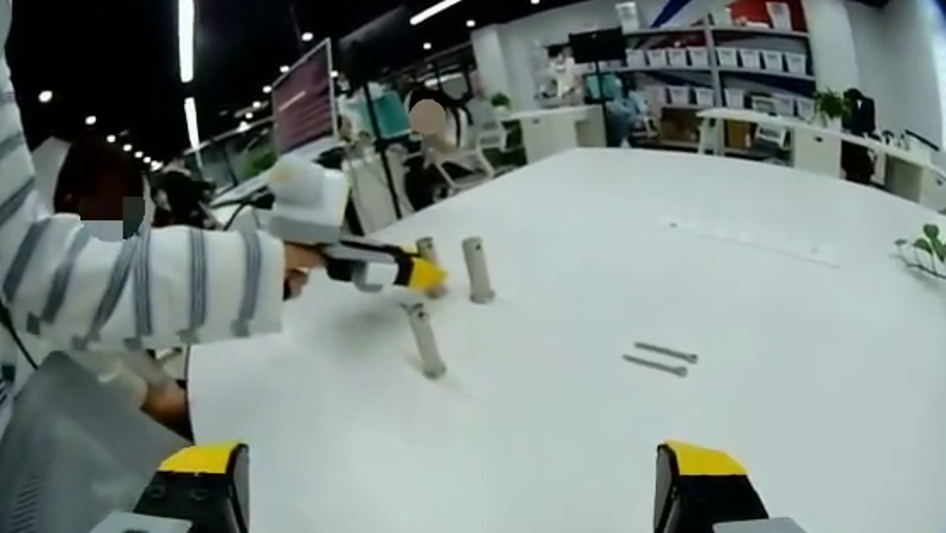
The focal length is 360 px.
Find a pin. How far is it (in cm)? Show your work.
Position in the image: (482, 294)
Edge pixels: (473, 238), (483, 303)
Size in pixels = √((483 - 473)² + (303 - 238)²) = 66 px
Real size ≈ 6.7 cm
Depth = focal length · real size / size in pixels = 360 · 6.7 / 66 = 36.5 cm
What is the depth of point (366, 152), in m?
2.149
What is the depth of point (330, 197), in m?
0.297
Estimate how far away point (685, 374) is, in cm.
21.1
